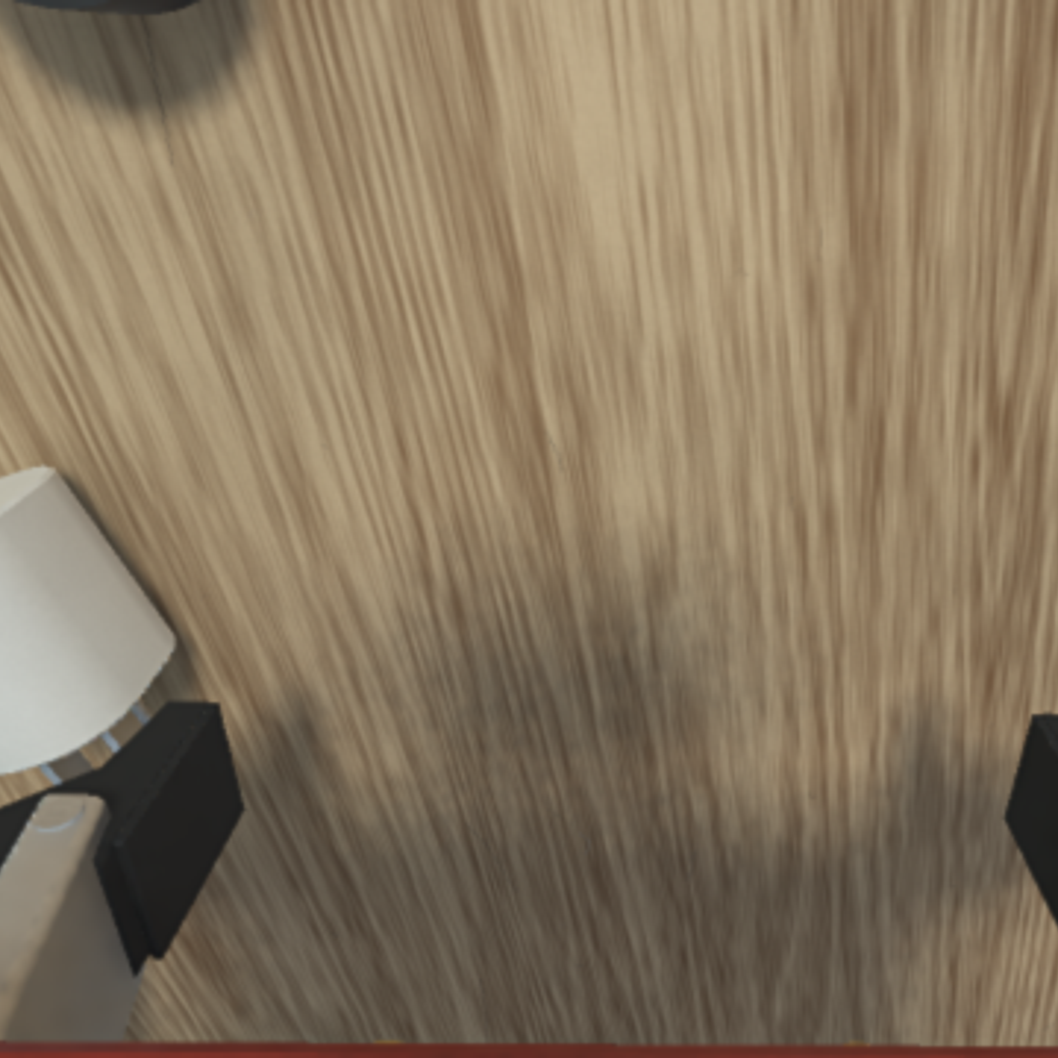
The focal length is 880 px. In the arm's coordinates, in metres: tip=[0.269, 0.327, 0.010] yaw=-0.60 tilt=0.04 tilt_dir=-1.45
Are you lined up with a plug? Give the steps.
Plug: at (10, 624)
Going straight down, the gripper lands at: (626, 594)
Error right in the picture ~ -0.086 m
Error up in the picture ~ 0.013 m (as if seen from straight overhead; perspective puts the point's pixel below the landing spot)
Picture right, in the arm's axes = (cos(yaw), sin(yaw)) = (cos(-0.60), sin(-0.60)) = (0.825, -0.565)
Picture up, in the arm's axes = (-sin(yaw), cos(yaw)) = (0.565, 0.825)
Move = error right * picture right + error up * picture up = -0.086 * (0.825, -0.565) + 0.013 * (0.565, 0.825) = (-0.064, 0.059) m
Target = tip + move = (0.269, 0.327) + (-0.064, 0.059) = (0.205, 0.386) m
Length of the move = sqrt((-0.064)**2 + 0.059**2) = 0.087 m
Lined up (within 0.02 m)? 0.087 >= 0.02, so no
